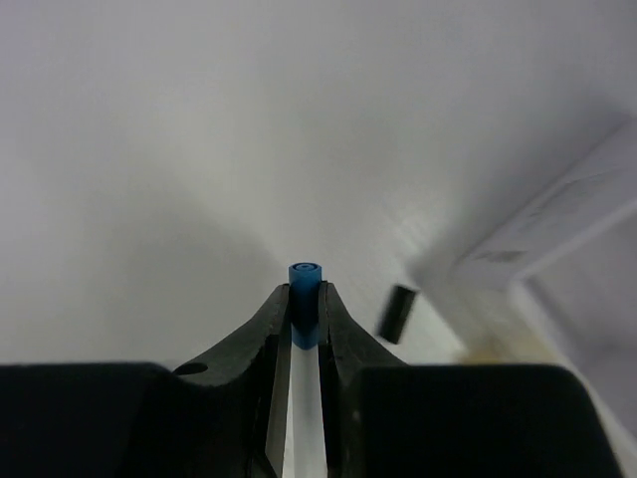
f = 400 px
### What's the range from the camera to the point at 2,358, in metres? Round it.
0.21 metres.

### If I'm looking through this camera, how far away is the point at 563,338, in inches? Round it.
Around 8 inches.

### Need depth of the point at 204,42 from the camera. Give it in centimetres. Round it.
Roughly 21 centimetres.

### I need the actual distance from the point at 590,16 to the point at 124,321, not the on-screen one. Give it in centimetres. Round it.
Somewhere around 30 centimetres.

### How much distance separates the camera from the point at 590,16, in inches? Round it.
I'd say 8 inches.

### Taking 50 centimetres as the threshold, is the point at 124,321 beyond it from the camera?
no

